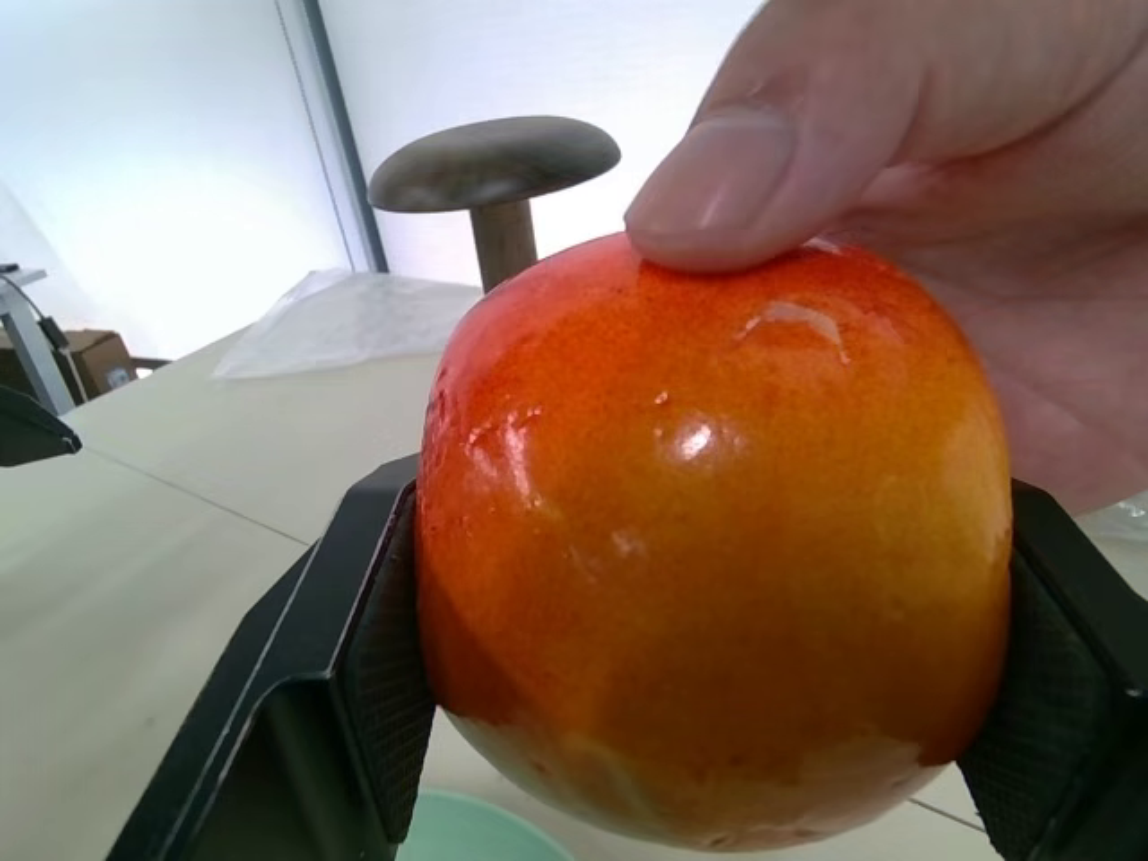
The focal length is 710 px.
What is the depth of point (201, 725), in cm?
5.5
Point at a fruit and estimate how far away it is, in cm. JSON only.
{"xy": [714, 521], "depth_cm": 5.9}
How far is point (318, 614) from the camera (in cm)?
6.2
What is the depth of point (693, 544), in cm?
6.0
